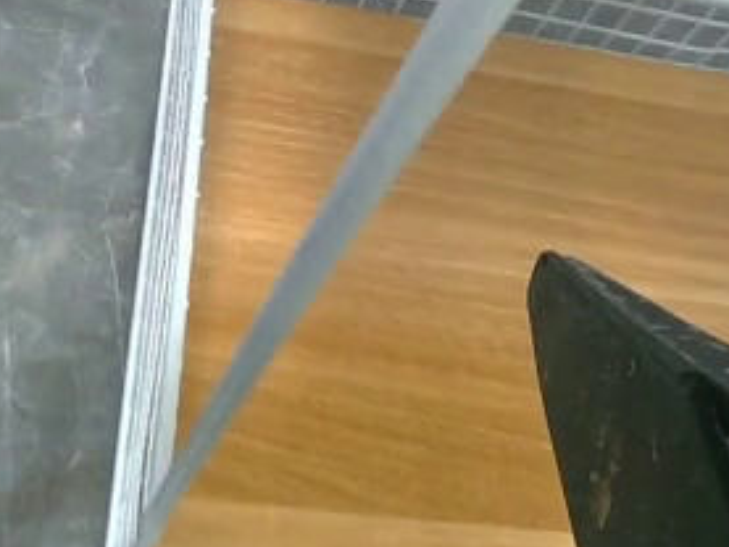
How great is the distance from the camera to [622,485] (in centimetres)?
12.1

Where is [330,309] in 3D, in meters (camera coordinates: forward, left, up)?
(0.301, 0.010, -0.010)

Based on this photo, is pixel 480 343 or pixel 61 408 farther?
pixel 480 343

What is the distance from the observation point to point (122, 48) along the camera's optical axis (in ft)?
1.081

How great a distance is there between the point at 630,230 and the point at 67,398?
0.186 metres

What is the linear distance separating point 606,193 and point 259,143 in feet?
0.384

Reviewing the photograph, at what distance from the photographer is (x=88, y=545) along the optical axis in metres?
0.267

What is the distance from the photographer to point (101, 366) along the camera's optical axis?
0.286m

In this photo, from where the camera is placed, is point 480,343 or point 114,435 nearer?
point 114,435

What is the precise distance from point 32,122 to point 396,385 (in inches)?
5.35

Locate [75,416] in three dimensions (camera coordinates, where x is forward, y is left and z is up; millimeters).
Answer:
(278, 79, -39)

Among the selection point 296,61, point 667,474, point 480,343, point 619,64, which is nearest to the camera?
point 667,474

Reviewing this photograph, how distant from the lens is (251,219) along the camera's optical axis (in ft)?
0.999

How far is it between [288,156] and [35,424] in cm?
10.9

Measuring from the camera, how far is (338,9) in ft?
1.140

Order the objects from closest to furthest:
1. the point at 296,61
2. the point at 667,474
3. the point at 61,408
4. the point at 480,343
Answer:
the point at 667,474 < the point at 61,408 < the point at 480,343 < the point at 296,61

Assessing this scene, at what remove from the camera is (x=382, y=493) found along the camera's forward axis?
0.284 meters

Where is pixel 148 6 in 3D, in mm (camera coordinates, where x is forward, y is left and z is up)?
(340, 74, 91)

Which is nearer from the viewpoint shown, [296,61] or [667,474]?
[667,474]

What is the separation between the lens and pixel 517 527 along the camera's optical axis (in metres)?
0.292

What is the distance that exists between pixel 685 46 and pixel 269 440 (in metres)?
0.227

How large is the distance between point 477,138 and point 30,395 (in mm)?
163

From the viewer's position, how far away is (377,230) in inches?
12.40
